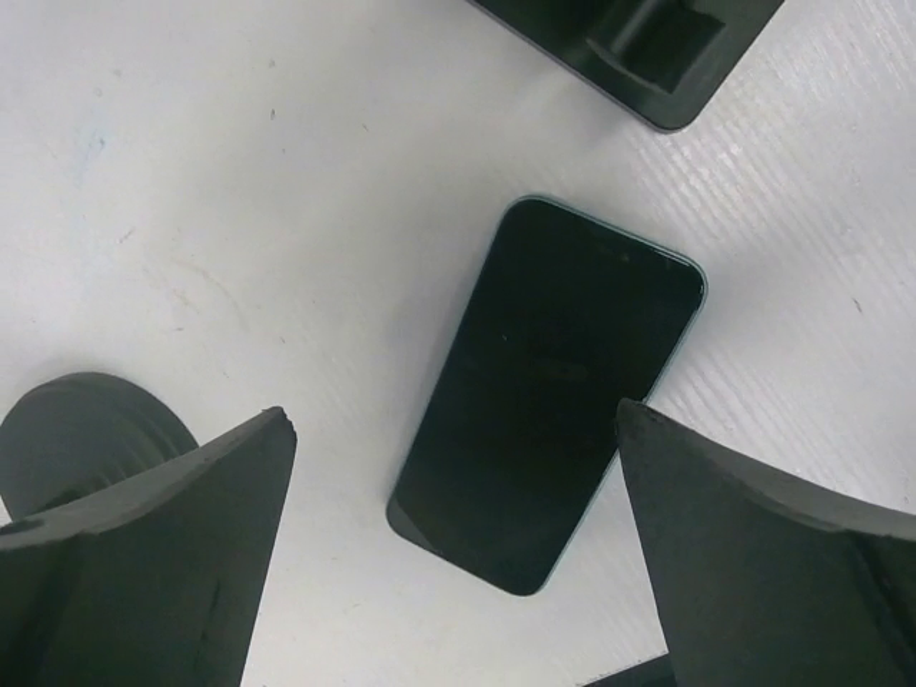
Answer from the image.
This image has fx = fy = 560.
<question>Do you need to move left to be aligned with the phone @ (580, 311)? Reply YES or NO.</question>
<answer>NO</answer>
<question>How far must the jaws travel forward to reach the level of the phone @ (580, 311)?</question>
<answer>~47 millimeters</answer>
